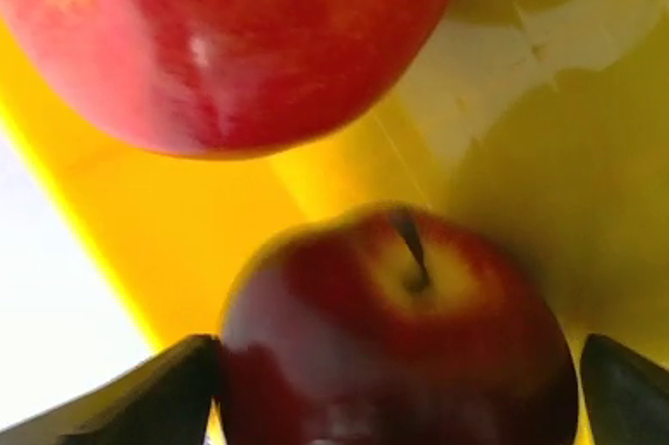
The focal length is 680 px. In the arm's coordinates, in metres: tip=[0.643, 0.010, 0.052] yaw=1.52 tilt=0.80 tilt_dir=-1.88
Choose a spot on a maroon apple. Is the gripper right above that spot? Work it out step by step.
Maroon apple: at (396, 392)
Going straight down, the gripper lands at: (397, 352)
Gap right in the image ≈ 0.022 m
Gap up in the image ≈ 0.022 m (as if seen from straight overhead; perspective puts the point's pixel below the landing spot)
Image right, in the arm's axes = (cos(yaw), sin(yaw)) = (cos(1.52), sin(1.52)) = (0.051, 0.999)
Image up, in the arm's axes = (-sin(yaw), cos(yaw)) = (-0.999, 0.051)
Move = gap right × image right + gap up × image up = 0.022 × (0.051, 0.999) + 0.022 × (-0.999, 0.051) = (-0.021, 0.023) m
New position = tip + move = (0.643, 0.010) + (-0.021, 0.023) = (0.622, 0.033) m
Distance to move = √((-0.021)² + 0.023²) = 0.031 m
Lined up (within 0.02 m)? 0.031 ≥ 0.02, so no
